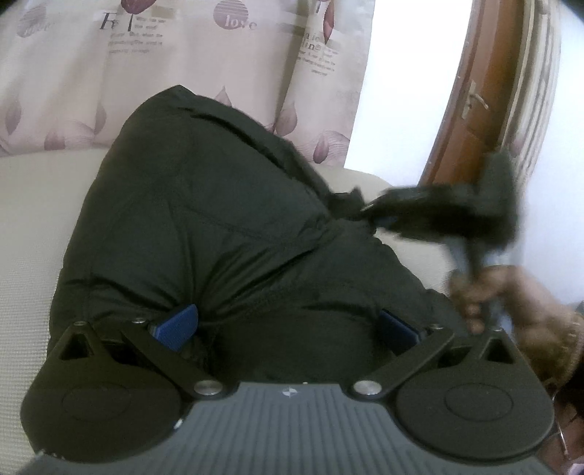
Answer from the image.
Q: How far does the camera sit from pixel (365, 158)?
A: 81.8 centimetres.
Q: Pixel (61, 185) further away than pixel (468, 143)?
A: Nope.
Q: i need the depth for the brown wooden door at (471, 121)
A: 93.8 centimetres.
